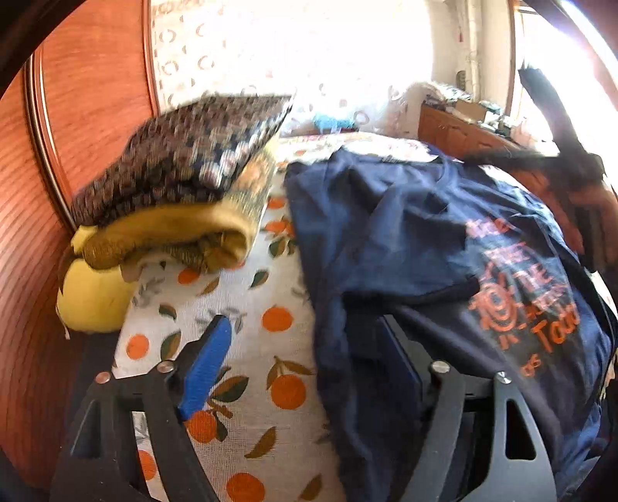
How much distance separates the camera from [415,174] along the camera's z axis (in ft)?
1.08

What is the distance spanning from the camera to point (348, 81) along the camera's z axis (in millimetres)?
1583

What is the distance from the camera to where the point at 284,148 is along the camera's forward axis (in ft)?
3.73

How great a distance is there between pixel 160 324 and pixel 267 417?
0.353ft

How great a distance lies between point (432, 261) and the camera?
18.2 centimetres

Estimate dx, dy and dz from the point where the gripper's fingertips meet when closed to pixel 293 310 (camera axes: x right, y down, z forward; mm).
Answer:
(-7, 2, 40)

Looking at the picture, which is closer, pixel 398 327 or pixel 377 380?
pixel 398 327

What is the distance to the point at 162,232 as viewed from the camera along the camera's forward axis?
0.16 metres

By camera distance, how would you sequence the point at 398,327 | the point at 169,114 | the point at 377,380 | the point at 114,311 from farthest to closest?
the point at 114,311, the point at 169,114, the point at 377,380, the point at 398,327

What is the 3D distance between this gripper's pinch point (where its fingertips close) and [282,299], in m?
0.05

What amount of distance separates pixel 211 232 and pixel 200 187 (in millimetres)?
36

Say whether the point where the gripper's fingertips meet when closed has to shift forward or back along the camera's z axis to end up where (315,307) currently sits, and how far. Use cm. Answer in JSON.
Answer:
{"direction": "forward", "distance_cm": 3.0}

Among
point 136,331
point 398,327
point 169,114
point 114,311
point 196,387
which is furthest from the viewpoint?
point 114,311

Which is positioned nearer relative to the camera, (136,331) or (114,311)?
(136,331)

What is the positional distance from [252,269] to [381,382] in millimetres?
134

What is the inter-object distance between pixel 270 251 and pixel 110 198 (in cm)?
15.3

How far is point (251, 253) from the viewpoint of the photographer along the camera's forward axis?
212mm

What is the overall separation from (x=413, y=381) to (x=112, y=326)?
513 millimetres

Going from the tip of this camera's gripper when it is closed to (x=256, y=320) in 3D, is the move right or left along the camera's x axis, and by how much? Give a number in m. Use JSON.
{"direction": "left", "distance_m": 0.033}

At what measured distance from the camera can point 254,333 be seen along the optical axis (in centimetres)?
15.6

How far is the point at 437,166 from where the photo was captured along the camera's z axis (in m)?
0.34

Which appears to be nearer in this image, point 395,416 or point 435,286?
point 395,416

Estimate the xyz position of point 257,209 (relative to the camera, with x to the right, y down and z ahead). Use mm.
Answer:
(-38, -41, 191)

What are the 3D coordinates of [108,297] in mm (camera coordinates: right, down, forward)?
(-362, 71, 331)

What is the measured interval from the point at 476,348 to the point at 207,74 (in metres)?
2.20

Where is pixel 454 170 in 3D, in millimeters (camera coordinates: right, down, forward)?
(267, -158, 340)

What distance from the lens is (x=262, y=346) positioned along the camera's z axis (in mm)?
150
